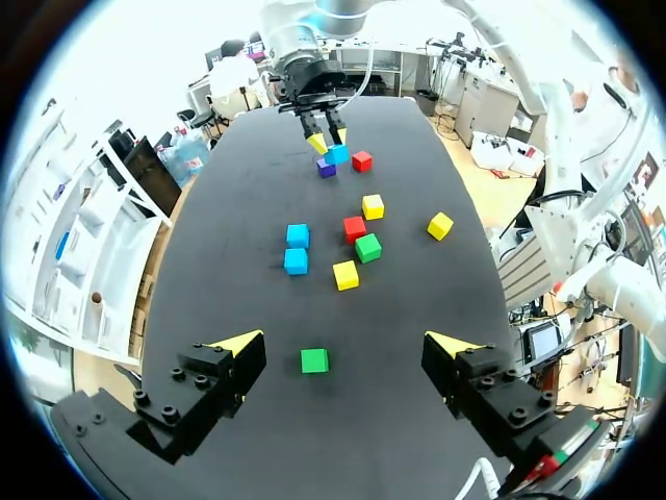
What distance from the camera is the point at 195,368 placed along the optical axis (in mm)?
61

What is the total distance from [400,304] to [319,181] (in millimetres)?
292

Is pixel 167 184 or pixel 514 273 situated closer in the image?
pixel 514 273

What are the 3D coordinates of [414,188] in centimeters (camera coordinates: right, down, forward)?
(14.9, -13.9, 42.1)

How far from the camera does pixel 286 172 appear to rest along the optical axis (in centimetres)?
46.3

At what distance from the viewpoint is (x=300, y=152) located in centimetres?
49.7

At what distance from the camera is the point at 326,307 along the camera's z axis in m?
0.318

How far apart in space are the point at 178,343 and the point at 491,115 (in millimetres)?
2395

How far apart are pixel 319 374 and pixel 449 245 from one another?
297 mm

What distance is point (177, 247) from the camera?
15.13 inches

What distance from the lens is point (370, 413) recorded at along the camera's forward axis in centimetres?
24.1

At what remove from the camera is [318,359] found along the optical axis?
257 mm

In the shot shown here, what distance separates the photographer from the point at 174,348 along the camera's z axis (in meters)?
0.284

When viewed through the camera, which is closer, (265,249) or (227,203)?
(265,249)

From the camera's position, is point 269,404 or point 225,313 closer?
point 269,404

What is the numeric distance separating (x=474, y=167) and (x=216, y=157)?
6.302ft

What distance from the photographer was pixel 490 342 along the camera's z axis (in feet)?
0.878

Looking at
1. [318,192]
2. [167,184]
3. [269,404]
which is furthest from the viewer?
[167,184]

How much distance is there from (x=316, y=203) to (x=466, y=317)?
334 mm

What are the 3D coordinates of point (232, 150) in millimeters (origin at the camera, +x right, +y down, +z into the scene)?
(-327, -310, 538)

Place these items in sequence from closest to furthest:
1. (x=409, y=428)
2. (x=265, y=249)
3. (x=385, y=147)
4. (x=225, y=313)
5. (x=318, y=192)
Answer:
1. (x=409, y=428)
2. (x=225, y=313)
3. (x=265, y=249)
4. (x=318, y=192)
5. (x=385, y=147)

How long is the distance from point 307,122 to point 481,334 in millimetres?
445

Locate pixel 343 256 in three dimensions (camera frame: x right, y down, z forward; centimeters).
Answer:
(0.2, 0.3, 35.6)
